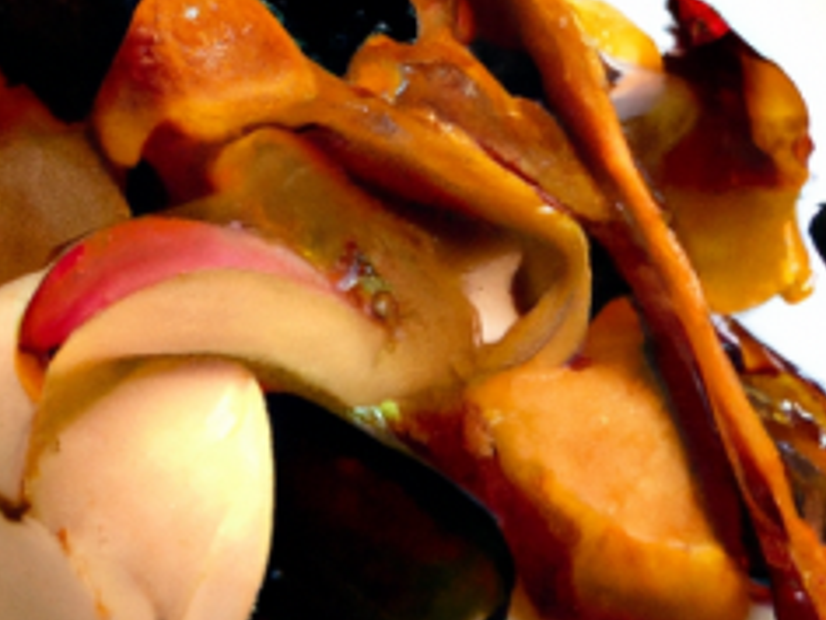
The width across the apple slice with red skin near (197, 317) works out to 0.5 inches.
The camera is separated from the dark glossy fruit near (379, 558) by 10.3 inches.
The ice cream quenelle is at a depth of 9.3 inches.
